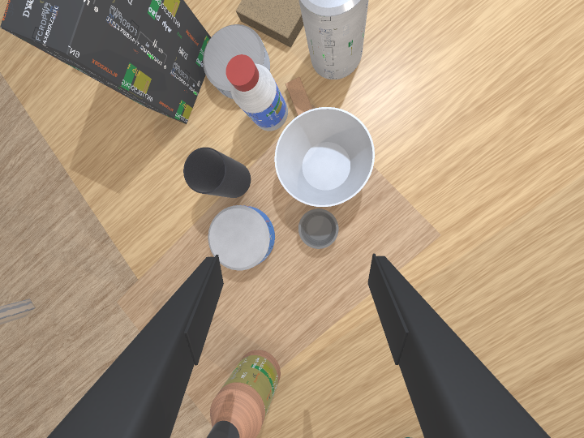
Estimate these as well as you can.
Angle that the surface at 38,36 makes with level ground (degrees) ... 1°
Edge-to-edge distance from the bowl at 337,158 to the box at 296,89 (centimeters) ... 2 centimeters
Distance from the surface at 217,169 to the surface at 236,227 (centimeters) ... 9 centimeters
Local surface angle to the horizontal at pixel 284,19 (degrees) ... 0°
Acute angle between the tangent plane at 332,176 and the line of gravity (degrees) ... 90°
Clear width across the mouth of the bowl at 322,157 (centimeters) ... 11 centimeters
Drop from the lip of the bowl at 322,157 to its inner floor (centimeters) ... 6 centimeters
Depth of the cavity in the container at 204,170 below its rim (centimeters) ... 8 centimeters
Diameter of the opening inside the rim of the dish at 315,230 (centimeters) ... 4 centimeters
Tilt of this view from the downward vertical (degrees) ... 11°
